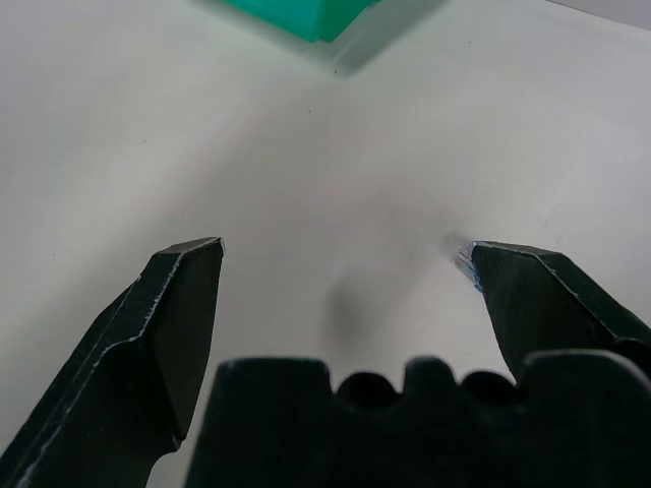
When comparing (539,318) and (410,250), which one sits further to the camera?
(410,250)

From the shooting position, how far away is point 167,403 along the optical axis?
0.06 meters

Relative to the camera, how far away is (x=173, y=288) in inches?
2.69

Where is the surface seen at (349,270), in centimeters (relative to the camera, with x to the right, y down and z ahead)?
(1.1, 1.0, 15.0)

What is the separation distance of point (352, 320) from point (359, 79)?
115 mm

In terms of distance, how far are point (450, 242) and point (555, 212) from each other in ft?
0.14

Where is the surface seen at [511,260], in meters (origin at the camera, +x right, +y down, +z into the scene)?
(0.040, 0.004, 0.084)

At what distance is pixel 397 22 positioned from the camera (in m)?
0.20

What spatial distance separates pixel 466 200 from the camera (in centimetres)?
15.5

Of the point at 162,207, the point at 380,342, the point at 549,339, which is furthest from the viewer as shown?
the point at 162,207

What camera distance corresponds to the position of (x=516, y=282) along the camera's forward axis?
83 millimetres

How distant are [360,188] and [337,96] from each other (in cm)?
5.2

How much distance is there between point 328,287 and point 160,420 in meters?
0.09

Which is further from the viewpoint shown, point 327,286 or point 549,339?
point 327,286

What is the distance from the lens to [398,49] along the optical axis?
7.61 inches

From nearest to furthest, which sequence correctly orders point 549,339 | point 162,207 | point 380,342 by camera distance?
point 549,339
point 380,342
point 162,207

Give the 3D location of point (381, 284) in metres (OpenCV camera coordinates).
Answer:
(0.023, 0.015, 0.146)

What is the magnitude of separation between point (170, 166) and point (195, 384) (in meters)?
0.13

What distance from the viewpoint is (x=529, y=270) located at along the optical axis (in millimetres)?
77

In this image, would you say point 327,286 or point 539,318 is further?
point 327,286

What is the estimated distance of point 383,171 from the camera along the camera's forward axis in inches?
6.53

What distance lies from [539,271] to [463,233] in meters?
0.08

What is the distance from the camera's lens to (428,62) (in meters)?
0.19
